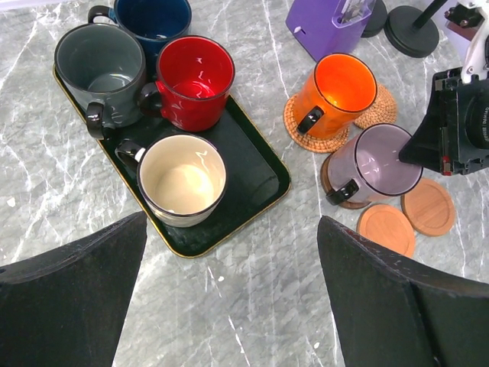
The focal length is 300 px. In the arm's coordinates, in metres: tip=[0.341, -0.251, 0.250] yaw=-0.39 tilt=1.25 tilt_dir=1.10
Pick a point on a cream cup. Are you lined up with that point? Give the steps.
Cream cup: pixel (180, 171)
Going straight down, the gripper lands at: (195, 265)
Error right in the image ~ -0.027 m
Error up in the image ~ 0.108 m
Image right, in the arm's axes = (cos(yaw), sin(yaw)) = (cos(-0.39), sin(-0.39)) = (0.925, -0.380)
Image up, in the arm's axes = (-sin(yaw), cos(yaw)) = (0.380, 0.925)
Move = error right * image right + error up * image up = -0.027 * (0.925, -0.380) + 0.108 * (0.380, 0.925) = (0.016, 0.110) m
New position = tip + move = (0.341, -0.251) + (0.016, 0.110) = (0.357, -0.141) m
Distance to move = sqrt(0.016**2 + 0.110**2) = 0.111 m
Lined up (within 0.02 m)? 0.111 >= 0.02, so no
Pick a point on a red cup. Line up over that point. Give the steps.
Red cup: pixel (186, 57)
Going straight down, the gripper lands at: (195, 265)
Error right in the image ~ -0.033 m
Error up in the image ~ 0.239 m
Image right, in the arm's axes = (cos(yaw), sin(yaw)) = (cos(-0.39), sin(-0.39)) = (0.925, -0.380)
Image up, in the arm's axes = (-sin(yaw), cos(yaw)) = (0.380, 0.925)
Move = error right * image right + error up * image up = -0.033 * (0.925, -0.380) + 0.239 * (0.380, 0.925) = (0.060, 0.234) m
New position = tip + move = (0.341, -0.251) + (0.060, 0.234) = (0.401, -0.017) m
Distance to move = sqrt(0.060**2 + 0.234**2) = 0.242 m
Already lined up (within 0.02 m)? 0.242 >= 0.02, so no
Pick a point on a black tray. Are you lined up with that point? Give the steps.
Black tray: pixel (258, 181)
Going straight down, the gripper lands at: (195, 265)
Error right in the image ~ 0.077 m
Error up in the image ~ 0.112 m
Image right, in the arm's axes = (cos(yaw), sin(yaw)) = (cos(-0.39), sin(-0.39)) = (0.925, -0.380)
Image up, in the arm's axes = (-sin(yaw), cos(yaw)) = (0.380, 0.925)
Move = error right * image right + error up * image up = 0.077 * (0.925, -0.380) + 0.112 * (0.380, 0.925) = (0.114, 0.074) m
New position = tip + move = (0.341, -0.251) + (0.114, 0.074) = (0.455, -0.177) m
Distance to move = sqrt(0.114**2 + 0.074**2) = 0.136 m
Lined up (within 0.02 m)? 0.136 >= 0.02, so no
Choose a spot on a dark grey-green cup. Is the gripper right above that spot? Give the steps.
Dark grey-green cup: pixel (99, 59)
Going straight down, the gripper lands at: (195, 265)
Error right in the image ~ -0.137 m
Error up in the image ~ 0.234 m
Image right, in the arm's axes = (cos(yaw), sin(yaw)) = (cos(-0.39), sin(-0.39)) = (0.925, -0.380)
Image up, in the arm's axes = (-sin(yaw), cos(yaw)) = (0.380, 0.925)
Move = error right * image right + error up * image up = -0.137 * (0.925, -0.380) + 0.234 * (0.380, 0.925) = (-0.038, 0.269) m
New position = tip + move = (0.341, -0.251) + (-0.038, 0.269) = (0.303, 0.018) m
Distance to move = sqrt((-0.038)**2 + 0.269**2) = 0.272 m
Lined up (within 0.02 m)? 0.272 >= 0.02, so no
